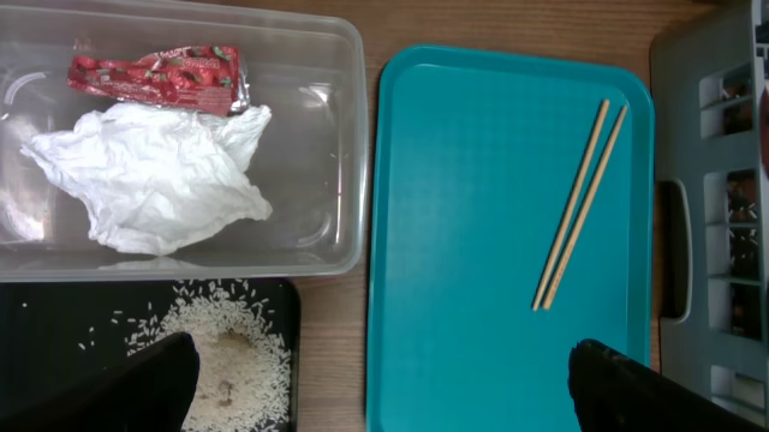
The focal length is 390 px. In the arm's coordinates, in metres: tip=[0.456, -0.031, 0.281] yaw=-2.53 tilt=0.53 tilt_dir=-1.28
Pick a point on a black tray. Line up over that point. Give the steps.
Black tray: at (46, 364)
Going straight down, the gripper lands at: (333, 273)
Error right in the image ≈ -0.240 m
Error up in the image ≈ -0.085 m
Image right, in the arm's axes = (cos(yaw), sin(yaw)) = (cos(-2.53), sin(-2.53)) = (-0.819, -0.574)
Image up, in the arm's axes = (-sin(yaw), cos(yaw)) = (0.574, -0.819)
Move = error right × image right + error up × image up = -0.240 × (-0.819, -0.574) + (-0.085) × (0.574, -0.819) = (0.148, 0.207) m
New position = tip + move = (0.456, -0.031) + (0.148, 0.207) = (0.604, 0.176) m
Distance to move = √(0.148² + 0.207²) = 0.254 m
Lined up to begin with (within 0.02 m)? 0.254 ≥ 0.02, so no
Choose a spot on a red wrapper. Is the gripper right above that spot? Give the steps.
Red wrapper: at (188, 77)
Going straight down, the gripper lands at: (333, 273)
Error right in the image ≈ -0.120 m
Error up in the image ≈ 0.158 m
Image right, in the arm's axes = (cos(yaw), sin(yaw)) = (cos(-2.53), sin(-2.53)) = (-0.819, -0.574)
Image up, in the arm's axes = (-sin(yaw), cos(yaw)) = (0.574, -0.819)
Move = error right × image right + error up × image up = -0.120 × (-0.819, -0.574) + 0.158 × (0.574, -0.819) = (0.189, -0.061) m
New position = tip + move = (0.456, -0.031) + (0.189, -0.061) = (0.645, -0.092) m
Distance to move = √(0.189² + (-0.061)²) = 0.199 m
Lined up (within 0.02 m)? 0.199 ≥ 0.02, so no
